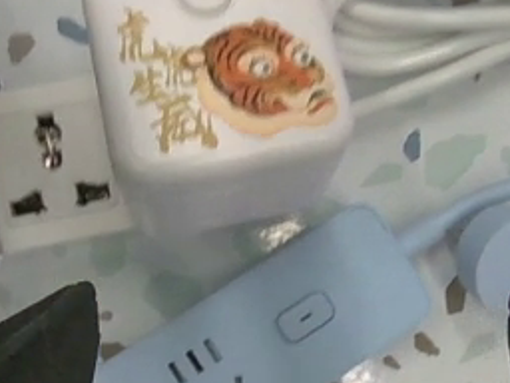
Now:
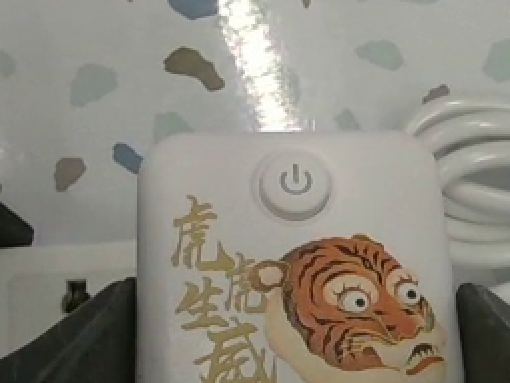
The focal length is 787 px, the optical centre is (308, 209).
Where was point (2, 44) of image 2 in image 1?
out of view
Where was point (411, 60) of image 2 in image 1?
out of view
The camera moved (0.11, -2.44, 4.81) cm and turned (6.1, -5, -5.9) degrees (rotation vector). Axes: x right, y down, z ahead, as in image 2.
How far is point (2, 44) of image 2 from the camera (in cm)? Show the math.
Match in image 1: out of view, so can't triangulate
Depth ~ 23.9 cm
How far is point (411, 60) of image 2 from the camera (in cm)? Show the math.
Match in image 1: out of view, so can't triangulate
Depth ~ 24.4 cm
